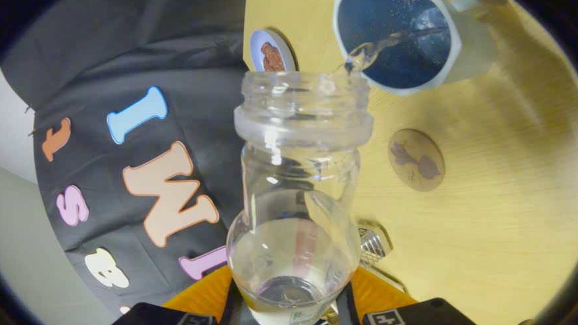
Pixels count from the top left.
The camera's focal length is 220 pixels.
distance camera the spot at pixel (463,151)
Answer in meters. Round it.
around 0.16 m
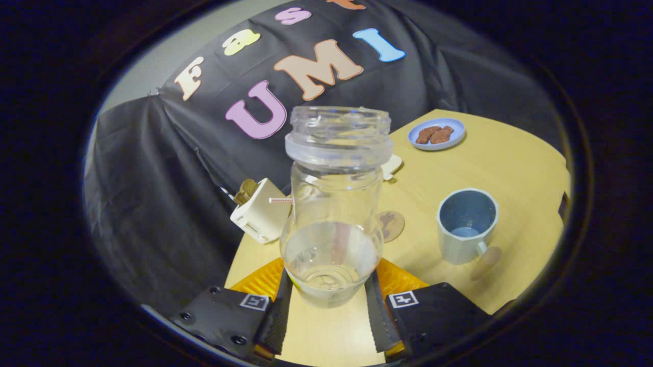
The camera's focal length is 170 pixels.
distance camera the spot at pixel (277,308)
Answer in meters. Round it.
around 0.06 m
